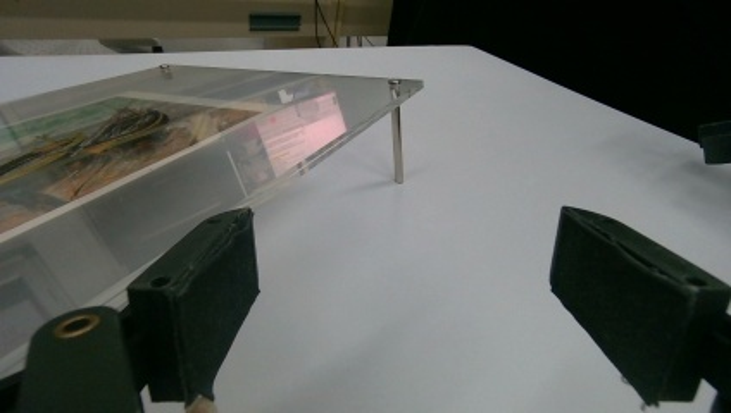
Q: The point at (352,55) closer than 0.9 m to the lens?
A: Yes
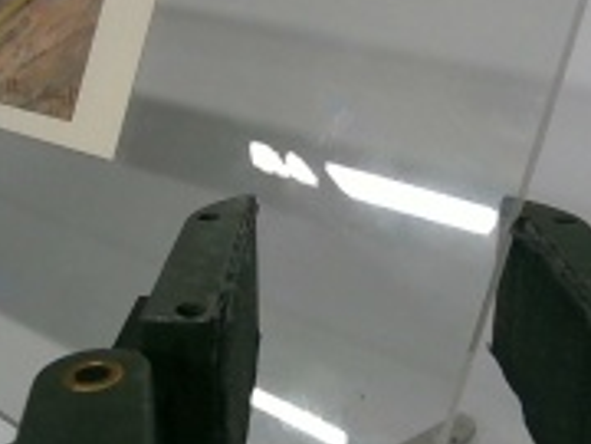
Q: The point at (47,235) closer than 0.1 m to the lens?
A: No
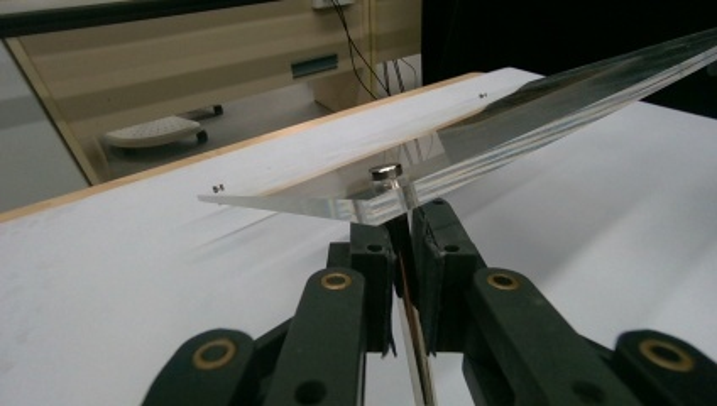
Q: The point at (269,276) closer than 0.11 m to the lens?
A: No
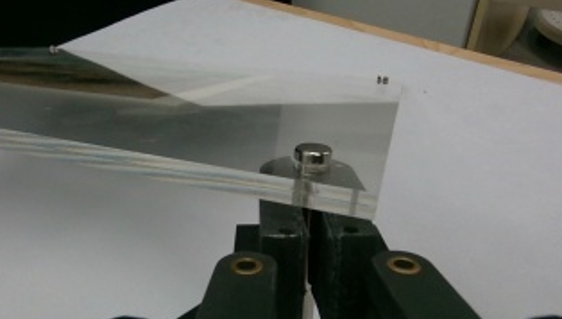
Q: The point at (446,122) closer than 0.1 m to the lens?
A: No
